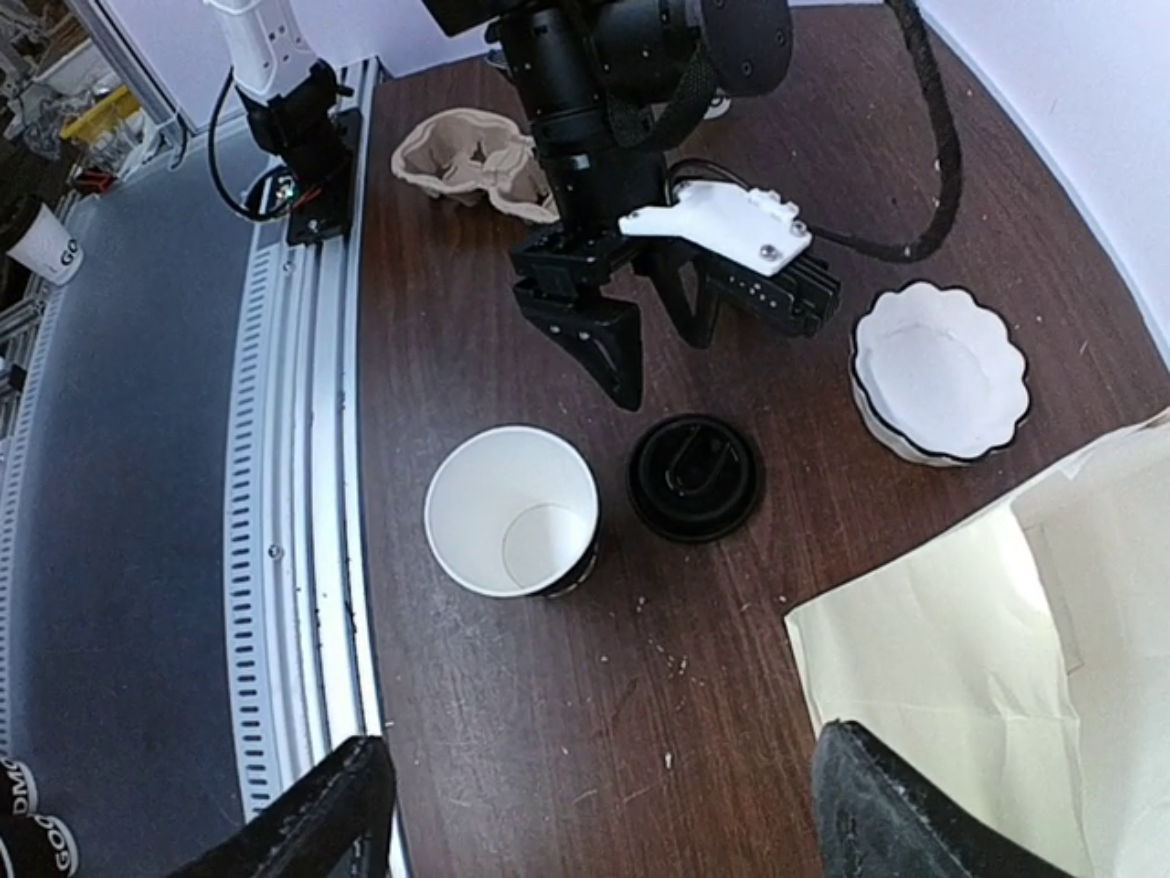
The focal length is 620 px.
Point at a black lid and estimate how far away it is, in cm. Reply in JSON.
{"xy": [697, 467], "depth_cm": 40.3}
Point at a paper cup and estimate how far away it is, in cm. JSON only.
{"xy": [514, 511], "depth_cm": 40.4}
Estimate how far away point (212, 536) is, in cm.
43.3
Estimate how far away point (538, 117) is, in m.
0.246
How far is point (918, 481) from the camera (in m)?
0.391
